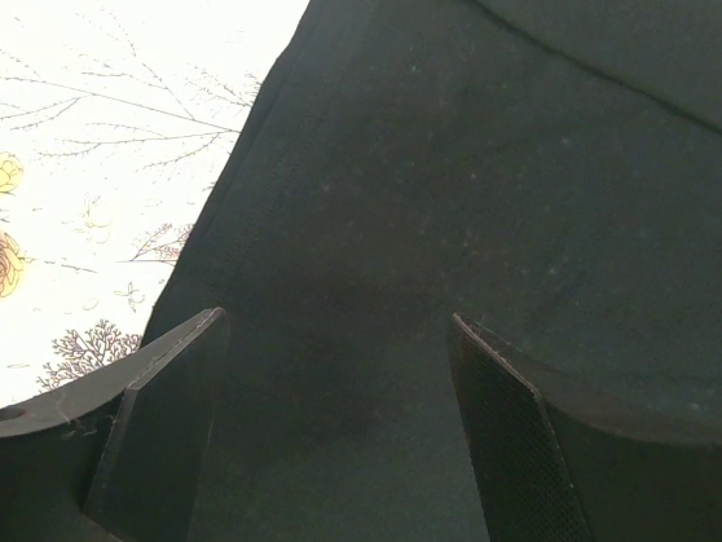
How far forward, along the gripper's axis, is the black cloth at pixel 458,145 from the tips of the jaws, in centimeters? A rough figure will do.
9 centimeters
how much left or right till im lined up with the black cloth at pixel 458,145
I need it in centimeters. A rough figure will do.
Right 5 centimeters
